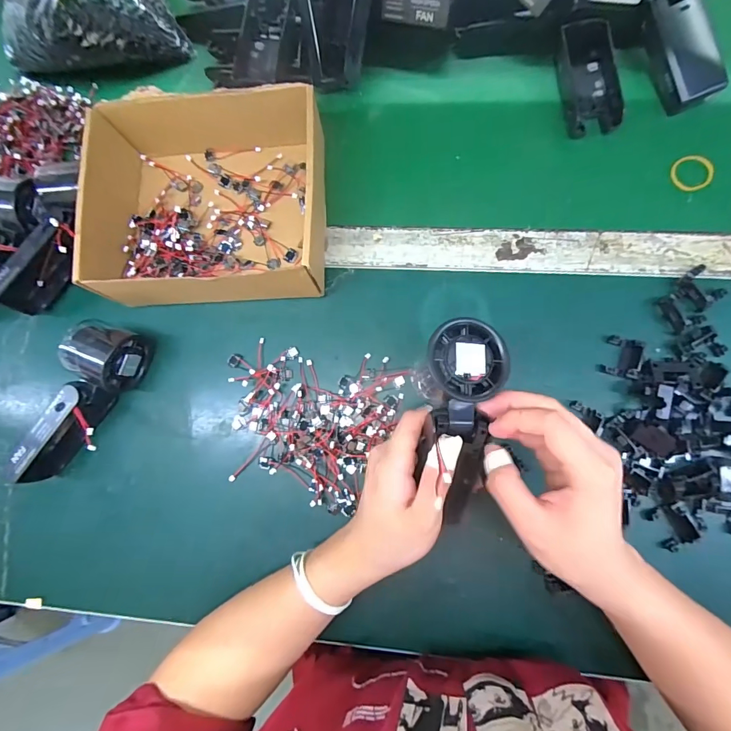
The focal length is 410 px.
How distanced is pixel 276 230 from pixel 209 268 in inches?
2.99

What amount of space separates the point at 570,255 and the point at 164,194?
40.8 centimetres

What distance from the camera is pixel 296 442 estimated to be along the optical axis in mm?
388

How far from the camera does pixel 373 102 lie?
42.9cm

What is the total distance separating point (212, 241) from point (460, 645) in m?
0.449

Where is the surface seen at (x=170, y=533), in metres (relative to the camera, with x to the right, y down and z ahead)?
(-0.193, 0.166, 0.406)

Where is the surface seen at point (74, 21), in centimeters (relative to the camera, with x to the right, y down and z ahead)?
(-28.6, -33.8, 40.3)

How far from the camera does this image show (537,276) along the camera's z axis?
392 millimetres

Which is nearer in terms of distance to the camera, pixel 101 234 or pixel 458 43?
pixel 101 234

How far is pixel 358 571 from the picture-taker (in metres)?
0.301

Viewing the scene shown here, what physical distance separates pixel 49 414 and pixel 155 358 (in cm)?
10.0

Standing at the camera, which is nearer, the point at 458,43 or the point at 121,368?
the point at 121,368

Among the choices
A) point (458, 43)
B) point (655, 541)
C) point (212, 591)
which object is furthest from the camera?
point (458, 43)

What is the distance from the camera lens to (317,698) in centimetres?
30.1

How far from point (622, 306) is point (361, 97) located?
33.6 centimetres

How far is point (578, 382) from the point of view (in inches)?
14.97

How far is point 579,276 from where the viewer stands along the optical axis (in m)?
0.386

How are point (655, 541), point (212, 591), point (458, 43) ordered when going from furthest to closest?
1. point (458, 43)
2. point (212, 591)
3. point (655, 541)

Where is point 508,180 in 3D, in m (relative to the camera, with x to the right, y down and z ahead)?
(0.147, -0.190, 0.421)

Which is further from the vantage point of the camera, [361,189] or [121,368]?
[361,189]

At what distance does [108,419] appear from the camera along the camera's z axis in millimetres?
414

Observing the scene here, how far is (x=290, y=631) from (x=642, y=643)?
10.12 inches

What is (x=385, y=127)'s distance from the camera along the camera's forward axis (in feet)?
1.407
